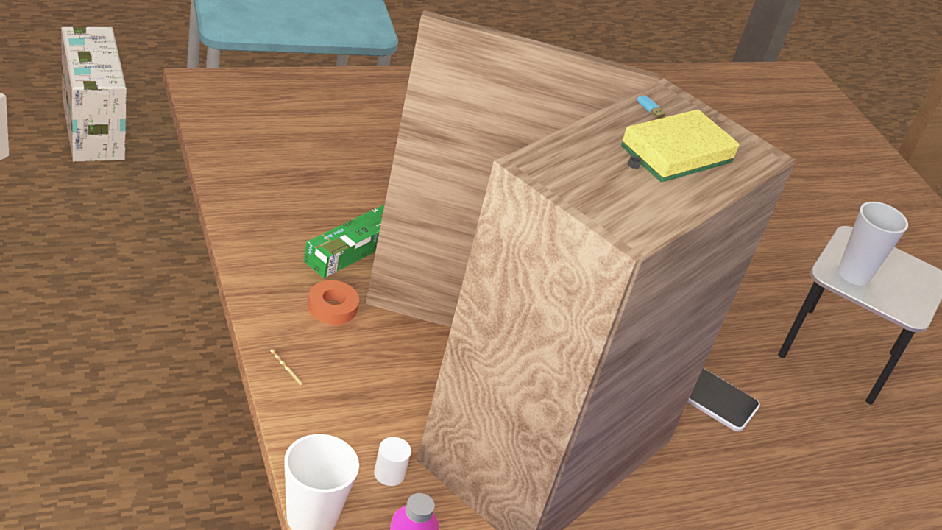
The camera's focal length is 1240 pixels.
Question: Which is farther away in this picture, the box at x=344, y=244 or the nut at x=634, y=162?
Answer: The box

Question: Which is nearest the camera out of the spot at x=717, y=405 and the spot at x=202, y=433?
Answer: The spot at x=717, y=405

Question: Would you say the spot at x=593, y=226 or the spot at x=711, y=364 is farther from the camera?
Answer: The spot at x=711, y=364

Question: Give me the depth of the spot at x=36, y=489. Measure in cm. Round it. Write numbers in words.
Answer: Two hundred twenty-five centimetres

